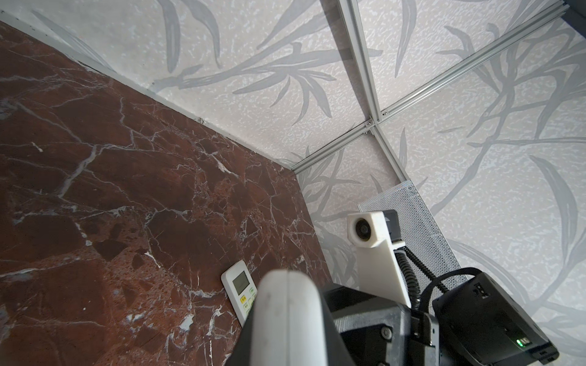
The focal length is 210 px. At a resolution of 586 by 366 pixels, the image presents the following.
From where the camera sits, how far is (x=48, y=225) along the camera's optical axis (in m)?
0.21

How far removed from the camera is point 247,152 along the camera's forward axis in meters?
0.61

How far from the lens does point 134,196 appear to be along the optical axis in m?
0.29

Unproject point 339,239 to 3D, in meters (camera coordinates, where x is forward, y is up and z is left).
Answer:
(0.806, -0.210, -0.188)

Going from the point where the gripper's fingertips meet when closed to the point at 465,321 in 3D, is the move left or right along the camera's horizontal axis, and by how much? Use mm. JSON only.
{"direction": "right", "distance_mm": 154}

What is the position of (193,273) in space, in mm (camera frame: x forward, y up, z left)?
(313, -130, 150)

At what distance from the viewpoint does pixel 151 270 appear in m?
0.27

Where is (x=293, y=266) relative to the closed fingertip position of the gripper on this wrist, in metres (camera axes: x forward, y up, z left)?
(0.462, -0.162, -0.005)

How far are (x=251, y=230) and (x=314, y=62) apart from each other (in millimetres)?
412

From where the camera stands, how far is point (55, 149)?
9.33 inches

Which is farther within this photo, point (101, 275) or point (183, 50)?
point (183, 50)

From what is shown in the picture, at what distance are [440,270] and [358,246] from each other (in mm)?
599

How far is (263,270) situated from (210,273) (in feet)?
0.46

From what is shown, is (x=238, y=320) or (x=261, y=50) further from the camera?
(x=261, y=50)

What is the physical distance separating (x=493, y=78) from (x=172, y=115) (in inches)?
37.23

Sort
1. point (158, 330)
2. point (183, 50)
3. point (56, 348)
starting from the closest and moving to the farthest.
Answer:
point (56, 348), point (158, 330), point (183, 50)

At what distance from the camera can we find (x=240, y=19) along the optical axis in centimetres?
37.6

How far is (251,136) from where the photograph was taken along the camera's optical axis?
26.09 inches

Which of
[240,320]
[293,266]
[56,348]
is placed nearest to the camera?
[56,348]

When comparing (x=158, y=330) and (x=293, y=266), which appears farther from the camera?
(x=293, y=266)

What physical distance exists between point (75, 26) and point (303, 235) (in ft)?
2.14

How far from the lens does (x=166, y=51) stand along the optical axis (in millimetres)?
376

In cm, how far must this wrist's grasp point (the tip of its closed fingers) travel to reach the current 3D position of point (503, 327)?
19.3

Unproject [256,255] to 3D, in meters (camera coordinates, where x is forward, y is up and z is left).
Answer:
(0.451, -0.151, 0.078)

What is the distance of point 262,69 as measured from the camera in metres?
0.48

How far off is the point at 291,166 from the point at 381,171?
0.38 m

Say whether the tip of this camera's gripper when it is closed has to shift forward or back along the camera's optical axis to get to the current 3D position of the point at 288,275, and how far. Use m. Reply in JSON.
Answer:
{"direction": "back", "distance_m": 0.020}
